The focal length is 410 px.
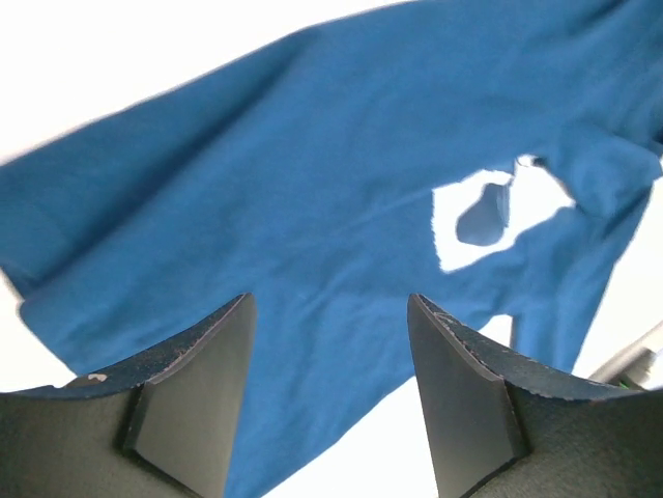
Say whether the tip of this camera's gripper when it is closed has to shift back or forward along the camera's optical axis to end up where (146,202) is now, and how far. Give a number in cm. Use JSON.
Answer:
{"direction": "forward", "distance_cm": 6.7}

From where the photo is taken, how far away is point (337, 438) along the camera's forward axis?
0.354 m

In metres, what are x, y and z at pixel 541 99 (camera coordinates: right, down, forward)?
(0.173, -0.130, 0.336)

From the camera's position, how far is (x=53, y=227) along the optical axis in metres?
0.200

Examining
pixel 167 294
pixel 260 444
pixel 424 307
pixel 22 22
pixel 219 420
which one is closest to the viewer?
pixel 219 420

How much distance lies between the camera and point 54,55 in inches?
7.01

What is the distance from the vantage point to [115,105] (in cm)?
19.5

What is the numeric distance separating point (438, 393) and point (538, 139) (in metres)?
0.319

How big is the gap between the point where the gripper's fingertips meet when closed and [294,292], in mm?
137

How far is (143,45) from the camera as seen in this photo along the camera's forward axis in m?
0.192

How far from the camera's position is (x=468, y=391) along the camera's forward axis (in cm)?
8.2

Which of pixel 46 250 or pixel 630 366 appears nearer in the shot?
pixel 46 250

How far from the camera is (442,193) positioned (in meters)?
0.319

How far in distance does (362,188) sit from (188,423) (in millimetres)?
219

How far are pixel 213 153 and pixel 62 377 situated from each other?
15.3 centimetres

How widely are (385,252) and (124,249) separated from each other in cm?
17.9

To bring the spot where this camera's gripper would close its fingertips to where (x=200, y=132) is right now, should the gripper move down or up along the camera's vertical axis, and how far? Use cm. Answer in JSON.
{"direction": "up", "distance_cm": 8.3}

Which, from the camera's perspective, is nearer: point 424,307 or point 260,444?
point 424,307

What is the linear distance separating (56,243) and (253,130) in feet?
0.385

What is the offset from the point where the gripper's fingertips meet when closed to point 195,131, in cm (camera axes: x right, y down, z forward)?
(-7.2, -8.3, 6.6)

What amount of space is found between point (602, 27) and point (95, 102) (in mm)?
391

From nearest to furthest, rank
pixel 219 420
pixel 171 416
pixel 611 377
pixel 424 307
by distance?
pixel 171 416, pixel 219 420, pixel 424 307, pixel 611 377

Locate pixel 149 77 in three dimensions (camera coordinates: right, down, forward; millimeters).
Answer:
(-90, -88, 198)

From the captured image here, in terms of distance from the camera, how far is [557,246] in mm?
418

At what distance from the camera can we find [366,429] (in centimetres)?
37.5

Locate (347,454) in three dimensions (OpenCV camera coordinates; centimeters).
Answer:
(1.3, 18.4, 37.4)

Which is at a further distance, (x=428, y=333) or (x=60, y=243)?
(x=60, y=243)
